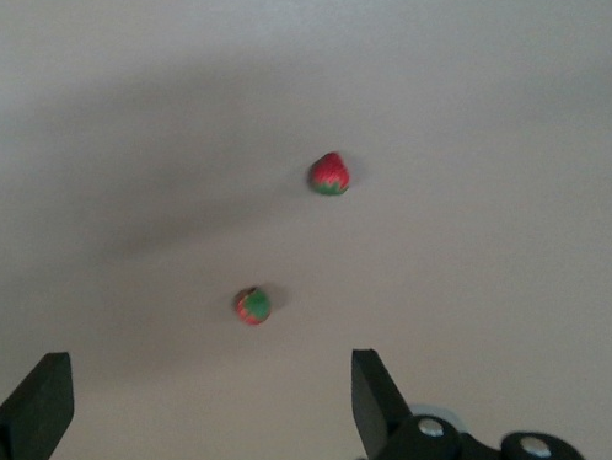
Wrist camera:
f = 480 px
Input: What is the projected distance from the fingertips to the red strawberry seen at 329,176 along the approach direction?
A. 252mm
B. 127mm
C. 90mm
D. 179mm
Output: A
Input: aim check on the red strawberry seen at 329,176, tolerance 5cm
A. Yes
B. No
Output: B
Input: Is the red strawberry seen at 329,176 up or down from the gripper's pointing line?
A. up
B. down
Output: A
